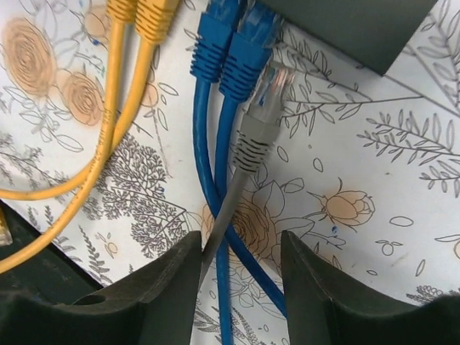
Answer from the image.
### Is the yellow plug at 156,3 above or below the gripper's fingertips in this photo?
above

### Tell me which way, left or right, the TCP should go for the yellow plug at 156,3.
left

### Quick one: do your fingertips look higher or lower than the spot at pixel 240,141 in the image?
lower

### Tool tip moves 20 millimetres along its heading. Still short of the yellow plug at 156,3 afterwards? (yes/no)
yes

